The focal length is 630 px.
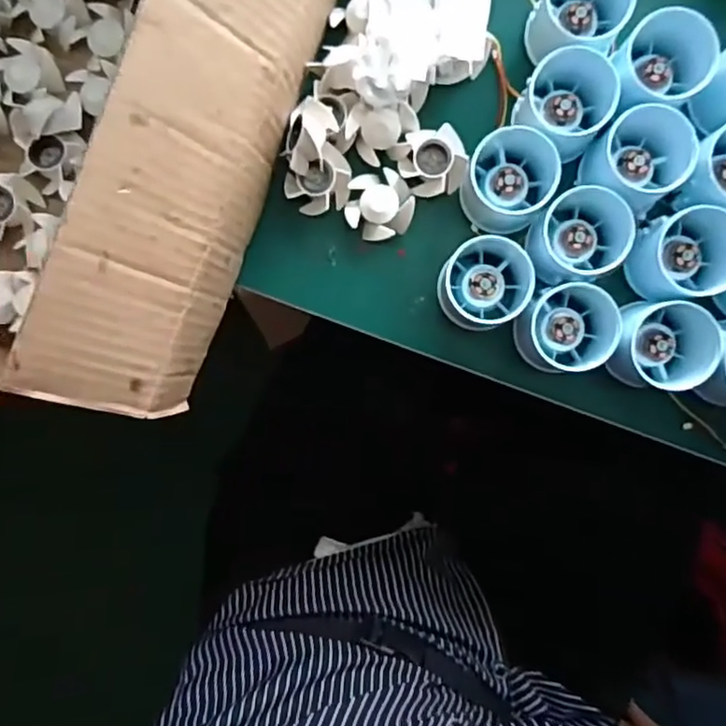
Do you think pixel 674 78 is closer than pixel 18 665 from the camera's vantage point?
Yes

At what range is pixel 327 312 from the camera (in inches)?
16.73

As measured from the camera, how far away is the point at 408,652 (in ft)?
1.58

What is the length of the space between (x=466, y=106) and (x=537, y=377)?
185mm

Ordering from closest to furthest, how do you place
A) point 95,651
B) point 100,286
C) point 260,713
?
point 100,286 < point 260,713 < point 95,651

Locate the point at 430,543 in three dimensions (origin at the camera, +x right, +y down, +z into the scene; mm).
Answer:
(62, 165, 579)

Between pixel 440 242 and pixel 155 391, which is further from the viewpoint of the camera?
pixel 440 242

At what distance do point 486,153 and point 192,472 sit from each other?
0.57 metres

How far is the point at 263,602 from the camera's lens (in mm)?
522

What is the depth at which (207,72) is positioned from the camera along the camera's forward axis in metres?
0.34

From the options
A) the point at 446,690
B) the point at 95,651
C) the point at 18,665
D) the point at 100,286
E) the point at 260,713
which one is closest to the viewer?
the point at 100,286

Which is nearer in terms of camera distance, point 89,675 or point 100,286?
point 100,286

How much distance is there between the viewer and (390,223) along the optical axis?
0.41m

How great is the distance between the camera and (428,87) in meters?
0.41

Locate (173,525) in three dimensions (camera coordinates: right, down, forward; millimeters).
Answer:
(-237, 203, 795)

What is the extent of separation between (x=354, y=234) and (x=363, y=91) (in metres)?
0.09

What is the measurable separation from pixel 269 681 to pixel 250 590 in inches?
4.60

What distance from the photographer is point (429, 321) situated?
1.409ft

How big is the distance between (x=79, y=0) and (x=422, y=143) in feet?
0.79

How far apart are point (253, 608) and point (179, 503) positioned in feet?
1.04

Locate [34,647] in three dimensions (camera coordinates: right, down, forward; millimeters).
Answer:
(-340, 294, 659)

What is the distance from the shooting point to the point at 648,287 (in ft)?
1.33

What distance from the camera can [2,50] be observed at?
1.385ft
